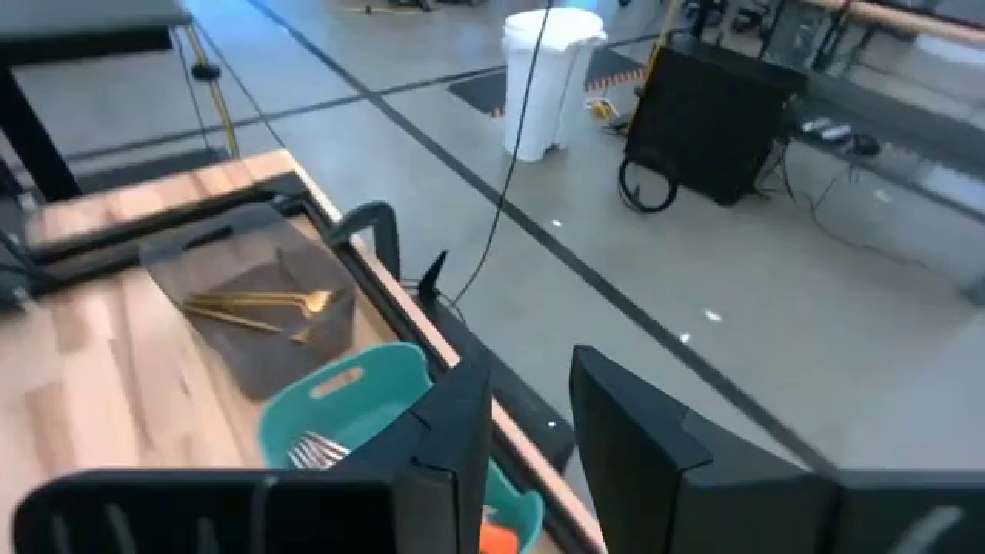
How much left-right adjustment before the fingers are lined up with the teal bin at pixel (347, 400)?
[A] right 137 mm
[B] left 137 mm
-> [B] left 137 mm
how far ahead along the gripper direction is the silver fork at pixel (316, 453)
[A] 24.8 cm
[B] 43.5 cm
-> [A] 24.8 cm
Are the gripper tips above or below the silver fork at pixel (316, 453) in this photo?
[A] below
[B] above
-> [B] above
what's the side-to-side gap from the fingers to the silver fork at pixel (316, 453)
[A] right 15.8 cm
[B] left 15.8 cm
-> [B] left 15.8 cm
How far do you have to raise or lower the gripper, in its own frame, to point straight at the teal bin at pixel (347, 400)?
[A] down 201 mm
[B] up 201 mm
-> [A] down 201 mm
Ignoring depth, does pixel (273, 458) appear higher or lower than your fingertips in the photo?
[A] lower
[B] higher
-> [A] lower
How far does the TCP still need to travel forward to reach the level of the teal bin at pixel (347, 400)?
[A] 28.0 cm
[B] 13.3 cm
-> [A] 28.0 cm
